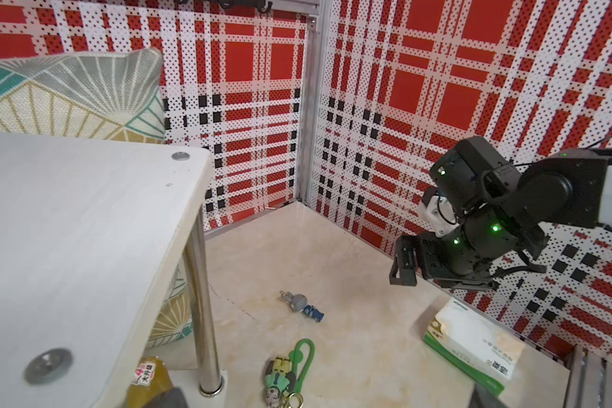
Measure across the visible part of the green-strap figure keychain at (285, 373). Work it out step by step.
True size ≈ 6.0 cm
Endpoints: (266, 368), (304, 378)
Apparent size = √((304 - 266)² + (378 - 368)²) = 39 px
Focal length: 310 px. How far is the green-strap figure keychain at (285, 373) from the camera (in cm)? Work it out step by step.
Depth = focal length × true size / apparent size = 310 × 6.0 / 39 = 47.7 cm
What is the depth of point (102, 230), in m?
0.16
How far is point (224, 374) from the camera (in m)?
0.40
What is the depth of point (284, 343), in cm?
52.0
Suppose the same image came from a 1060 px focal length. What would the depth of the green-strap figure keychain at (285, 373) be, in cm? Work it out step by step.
Depth = focal length × true size / apparent size = 1060 × 6.0 / 39 = 163.1 cm
